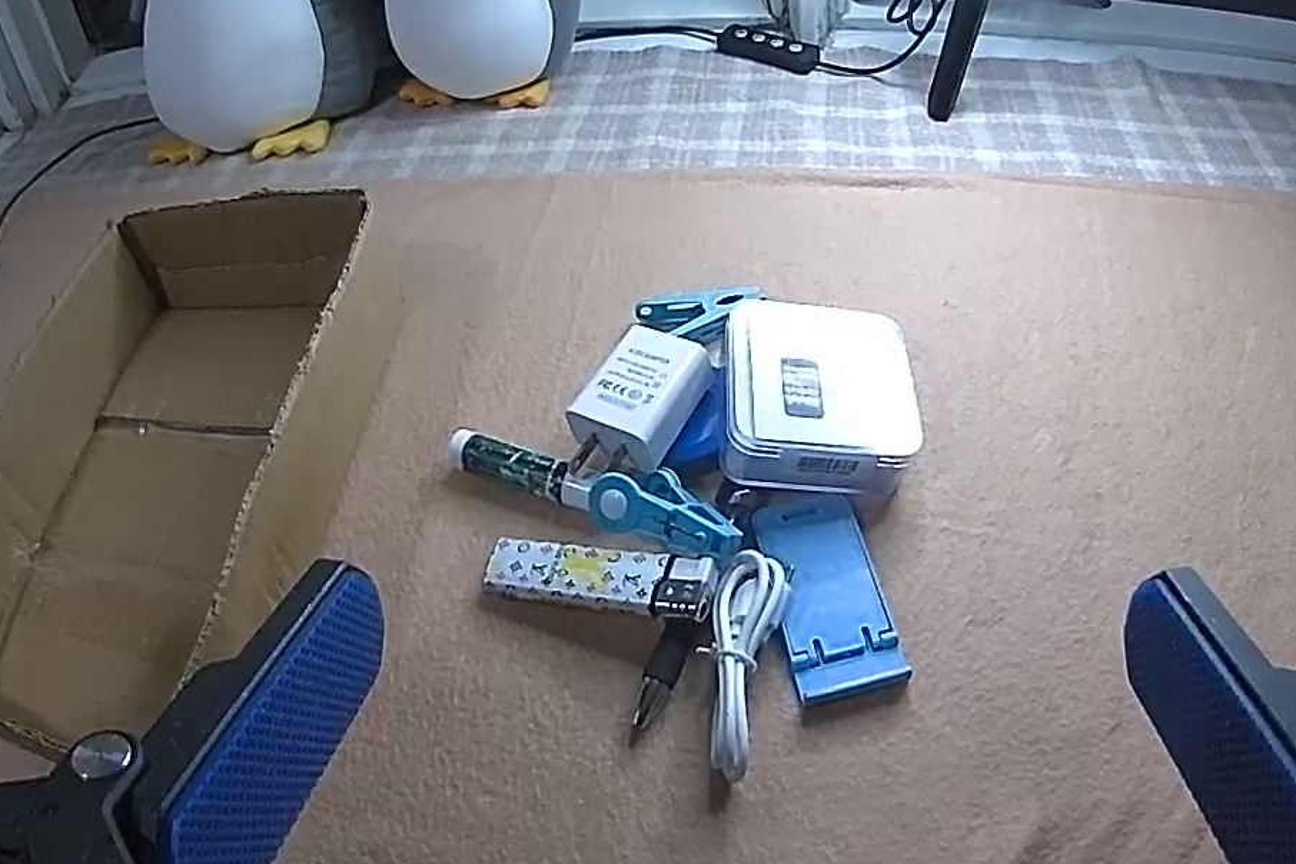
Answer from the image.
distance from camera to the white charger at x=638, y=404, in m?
0.312 meters
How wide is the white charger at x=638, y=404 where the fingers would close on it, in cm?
3.8 centimeters
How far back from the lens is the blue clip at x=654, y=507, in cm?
28.9 centimeters
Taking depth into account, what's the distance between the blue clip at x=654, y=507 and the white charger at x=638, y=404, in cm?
4.0 centimeters
